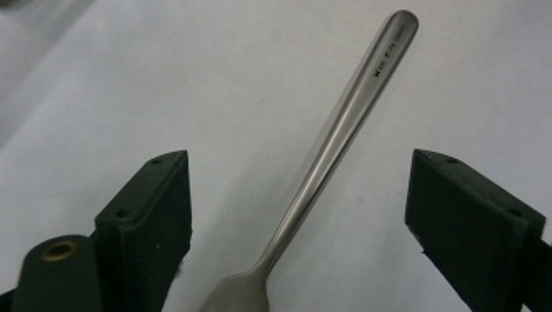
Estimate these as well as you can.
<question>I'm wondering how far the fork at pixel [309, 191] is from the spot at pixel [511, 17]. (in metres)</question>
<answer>0.128 metres.</answer>
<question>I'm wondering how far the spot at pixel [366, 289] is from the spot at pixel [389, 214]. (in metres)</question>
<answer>0.030 metres.</answer>
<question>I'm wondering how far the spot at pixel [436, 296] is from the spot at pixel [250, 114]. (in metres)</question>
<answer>0.101 metres.</answer>
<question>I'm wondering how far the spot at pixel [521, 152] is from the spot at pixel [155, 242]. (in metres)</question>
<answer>0.154 metres.</answer>
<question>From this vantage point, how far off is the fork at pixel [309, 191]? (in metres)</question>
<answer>0.144 metres.</answer>
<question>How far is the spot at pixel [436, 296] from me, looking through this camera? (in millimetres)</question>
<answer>140 millimetres.</answer>
